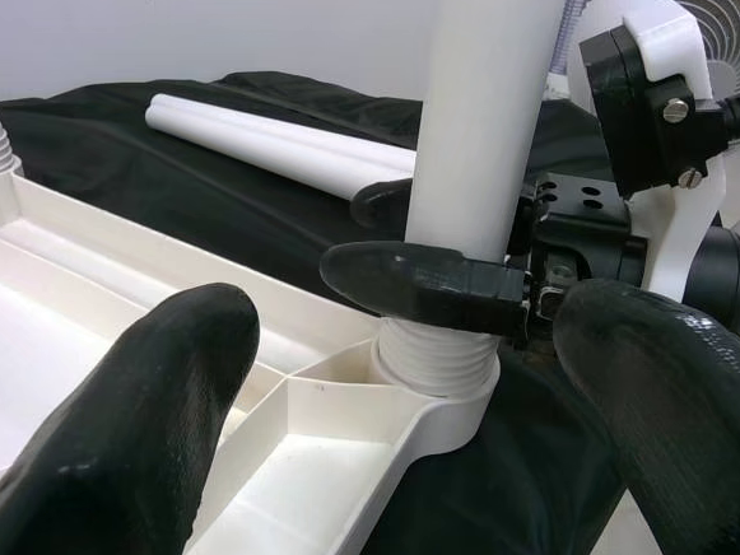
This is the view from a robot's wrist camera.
The distance between the lens and pixel (x=405, y=441) is 20.1 cm.
Straight-line distance, pixel (x=405, y=441) to pixel (x=524, y=522): 5.8 cm.
Pixel (x=524, y=522) is at a depth of 20.6 cm.
Looking through the camera, pixel (x=324, y=350) is about 25.8 cm away.
The estimated distance from pixel (x=324, y=350) to pixel (x=536, y=484) is 11.2 cm.
As the crow flies, pixel (x=654, y=456) to pixel (x=456, y=379) is 13.4 cm.
